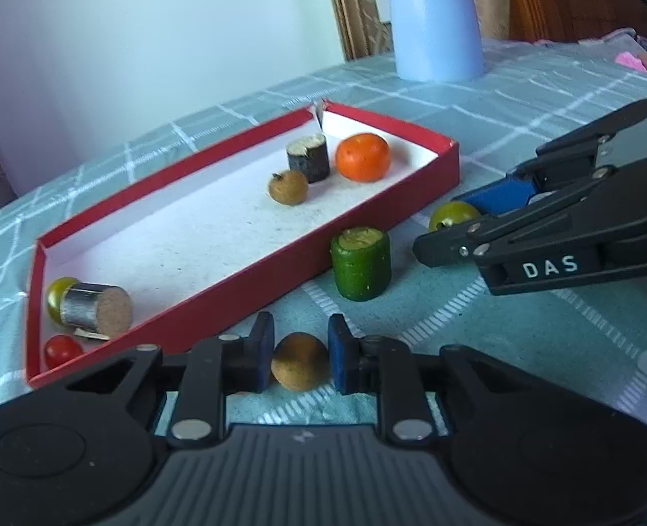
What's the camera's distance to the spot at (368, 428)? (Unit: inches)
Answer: 2.5 inches.
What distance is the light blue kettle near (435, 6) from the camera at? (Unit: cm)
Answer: Roughly 43.3 centimetres from the viewpoint.
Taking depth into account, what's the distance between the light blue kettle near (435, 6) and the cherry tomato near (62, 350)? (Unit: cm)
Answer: I get 58.3 centimetres.
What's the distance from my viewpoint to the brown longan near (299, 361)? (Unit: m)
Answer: Approximately 0.143 metres.
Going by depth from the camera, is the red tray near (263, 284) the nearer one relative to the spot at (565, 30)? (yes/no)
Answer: Yes
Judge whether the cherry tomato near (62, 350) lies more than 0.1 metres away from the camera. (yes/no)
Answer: Yes
